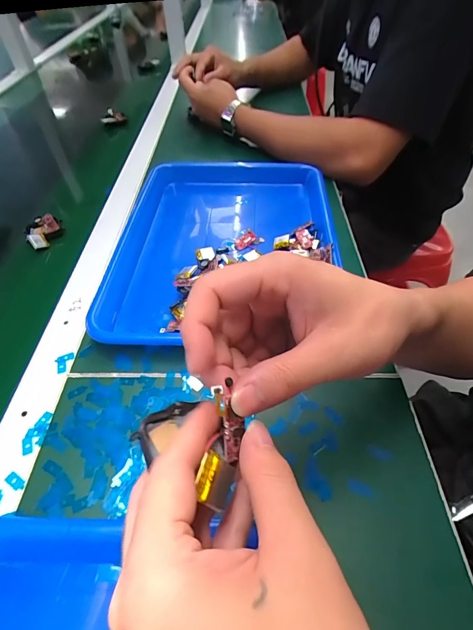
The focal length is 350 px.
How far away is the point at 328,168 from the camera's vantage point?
20.01 inches

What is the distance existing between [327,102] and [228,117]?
148.5 cm

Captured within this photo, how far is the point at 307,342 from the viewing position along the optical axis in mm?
176

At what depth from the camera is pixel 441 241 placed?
2.930 feet

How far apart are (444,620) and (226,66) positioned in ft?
2.72

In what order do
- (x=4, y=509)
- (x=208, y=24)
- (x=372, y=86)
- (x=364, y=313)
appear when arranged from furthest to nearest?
(x=208, y=24)
(x=372, y=86)
(x=4, y=509)
(x=364, y=313)

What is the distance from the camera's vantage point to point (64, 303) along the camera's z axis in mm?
381

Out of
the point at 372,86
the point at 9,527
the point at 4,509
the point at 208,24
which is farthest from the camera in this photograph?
the point at 208,24

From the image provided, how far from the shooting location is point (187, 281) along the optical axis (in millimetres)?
363

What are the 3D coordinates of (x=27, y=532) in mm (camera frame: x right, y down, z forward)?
(-127, 132, 219)

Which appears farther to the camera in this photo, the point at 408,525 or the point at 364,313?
the point at 408,525

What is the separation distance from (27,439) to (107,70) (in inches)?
99.17

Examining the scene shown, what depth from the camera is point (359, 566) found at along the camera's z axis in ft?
0.74

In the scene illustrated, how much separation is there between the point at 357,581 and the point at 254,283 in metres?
0.20

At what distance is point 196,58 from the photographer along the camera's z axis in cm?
66.4

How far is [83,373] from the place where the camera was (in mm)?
322

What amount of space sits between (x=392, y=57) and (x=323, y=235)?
0.25m

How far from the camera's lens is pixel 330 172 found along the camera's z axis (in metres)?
0.52

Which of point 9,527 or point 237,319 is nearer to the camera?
point 237,319

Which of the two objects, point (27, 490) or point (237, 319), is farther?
point (27, 490)

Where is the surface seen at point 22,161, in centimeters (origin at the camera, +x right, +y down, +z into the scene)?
(-72.3, -52.1, 117.6)

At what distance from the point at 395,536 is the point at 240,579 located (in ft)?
0.57

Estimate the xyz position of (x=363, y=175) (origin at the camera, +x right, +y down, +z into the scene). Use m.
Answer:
(0.189, -0.209, 0.515)
